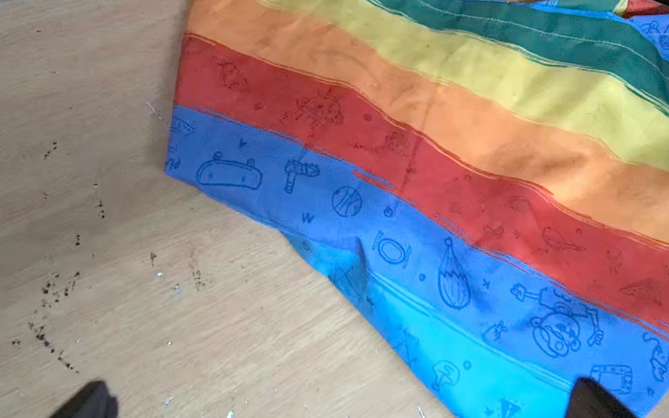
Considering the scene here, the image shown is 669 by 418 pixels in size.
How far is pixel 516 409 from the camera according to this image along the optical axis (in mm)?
296

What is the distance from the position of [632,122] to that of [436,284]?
0.661 feet

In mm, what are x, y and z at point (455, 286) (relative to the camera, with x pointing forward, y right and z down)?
(296, 75, 43)

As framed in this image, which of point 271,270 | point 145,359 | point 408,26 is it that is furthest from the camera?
point 408,26

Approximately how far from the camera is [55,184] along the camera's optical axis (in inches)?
11.53

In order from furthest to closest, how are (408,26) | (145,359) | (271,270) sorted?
(408,26) → (271,270) → (145,359)

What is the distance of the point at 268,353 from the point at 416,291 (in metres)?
0.097

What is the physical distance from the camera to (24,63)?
1.020 feet

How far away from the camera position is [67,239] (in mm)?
285

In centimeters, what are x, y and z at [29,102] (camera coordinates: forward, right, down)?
(30.4, -21.2, -6.9)

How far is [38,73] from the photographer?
1.019 ft

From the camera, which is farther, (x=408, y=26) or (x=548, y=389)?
(x=408, y=26)

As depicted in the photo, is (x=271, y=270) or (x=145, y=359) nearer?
(x=145, y=359)

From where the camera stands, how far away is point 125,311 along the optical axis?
281 mm

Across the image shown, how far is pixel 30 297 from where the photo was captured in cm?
27.3

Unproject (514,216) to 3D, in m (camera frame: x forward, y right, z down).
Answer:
(0.313, 0.120, 0.003)

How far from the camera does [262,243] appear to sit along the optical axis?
1.016ft

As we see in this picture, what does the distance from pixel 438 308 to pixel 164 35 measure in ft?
0.889

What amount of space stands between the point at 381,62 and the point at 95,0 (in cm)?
22.9

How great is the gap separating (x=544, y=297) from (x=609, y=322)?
4.5 cm

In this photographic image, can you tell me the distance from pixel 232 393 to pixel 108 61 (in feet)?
0.761

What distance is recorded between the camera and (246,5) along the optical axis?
337 mm

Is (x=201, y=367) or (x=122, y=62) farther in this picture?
(x=122, y=62)
